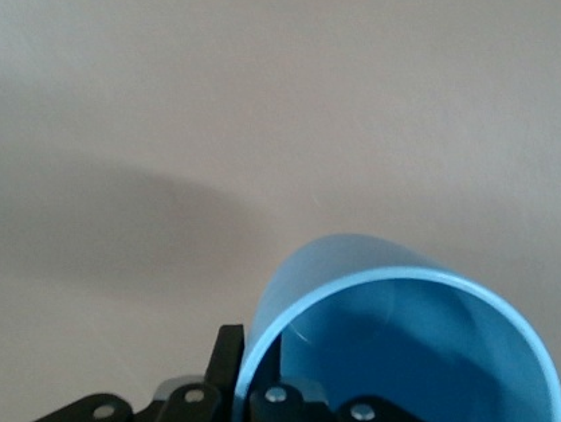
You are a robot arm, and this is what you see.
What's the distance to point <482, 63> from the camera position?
The depth is 12.3 inches.

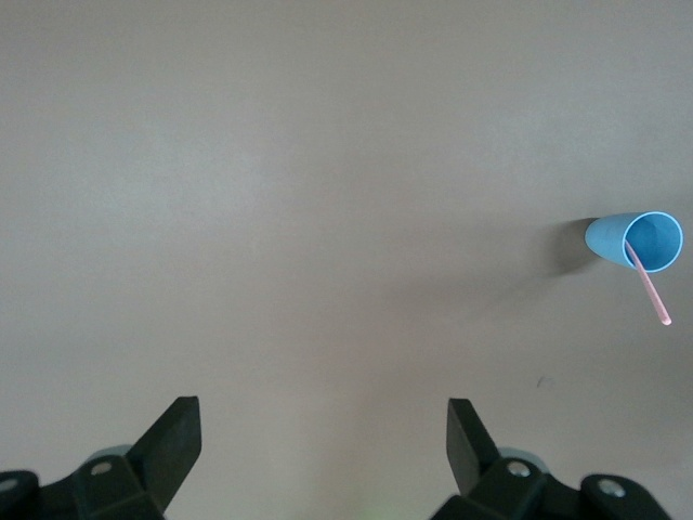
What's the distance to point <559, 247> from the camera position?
The depth is 24.6 inches.

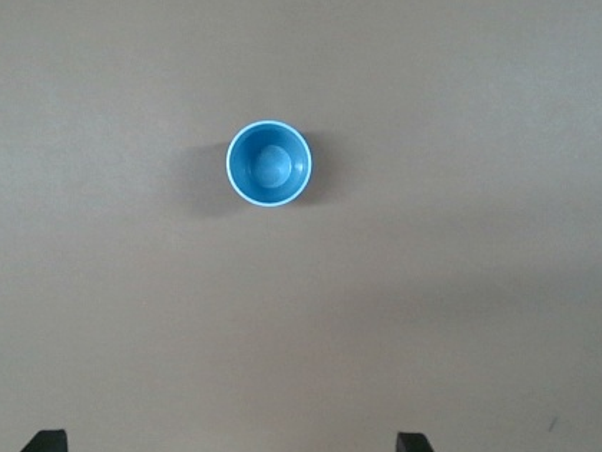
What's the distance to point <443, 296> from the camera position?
The depth is 25.0 inches.

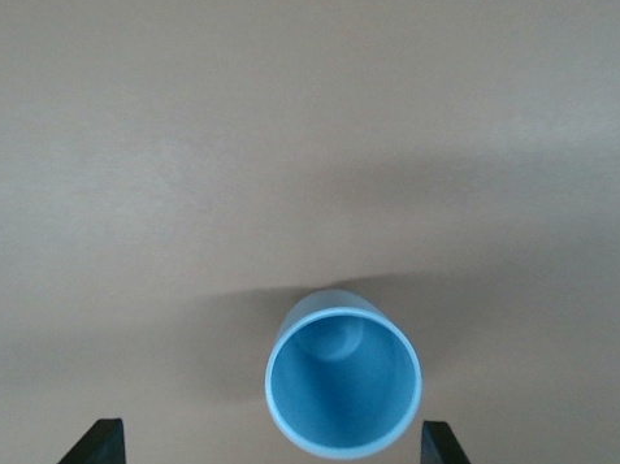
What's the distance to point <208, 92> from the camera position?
The depth is 12.8 inches.

